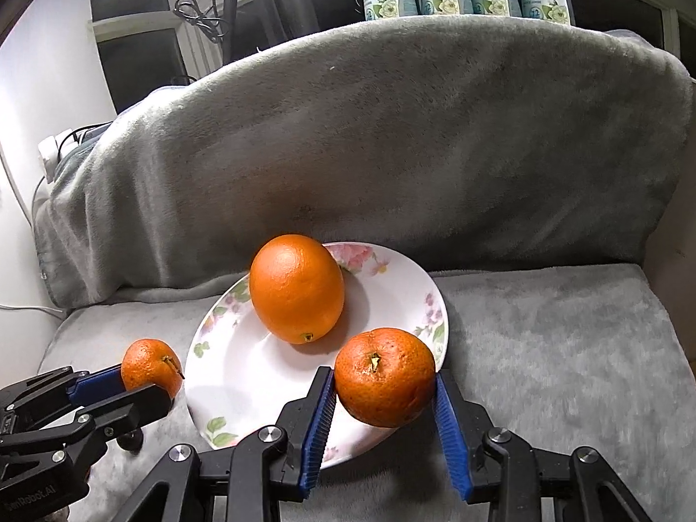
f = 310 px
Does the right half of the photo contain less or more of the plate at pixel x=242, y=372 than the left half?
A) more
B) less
B)

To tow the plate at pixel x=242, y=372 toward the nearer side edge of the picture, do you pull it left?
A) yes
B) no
A)

